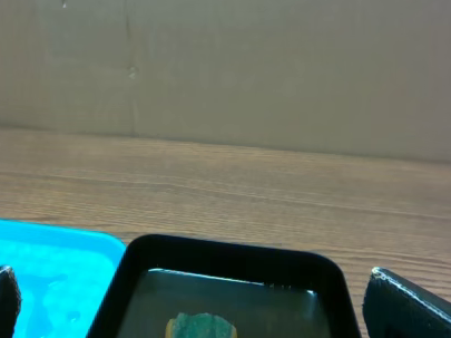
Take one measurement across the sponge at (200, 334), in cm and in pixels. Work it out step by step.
Physical span ~ 5.1 cm
Opposite edges: (166, 334), (236, 334)
Span in pixels = 236 - 166 = 70 px
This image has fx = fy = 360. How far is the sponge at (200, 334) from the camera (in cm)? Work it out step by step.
Distance from the camera = focal length * physical span / span in pixels = 360 * 5.1 / 70 = 26.2 cm
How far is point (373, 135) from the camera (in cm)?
60.7
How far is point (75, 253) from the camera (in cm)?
37.2
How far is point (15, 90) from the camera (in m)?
0.652
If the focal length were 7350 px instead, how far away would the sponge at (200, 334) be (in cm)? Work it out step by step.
Distance from the camera = focal length * physical span / span in pixels = 7350 * 5.1 / 70 = 535.5 cm
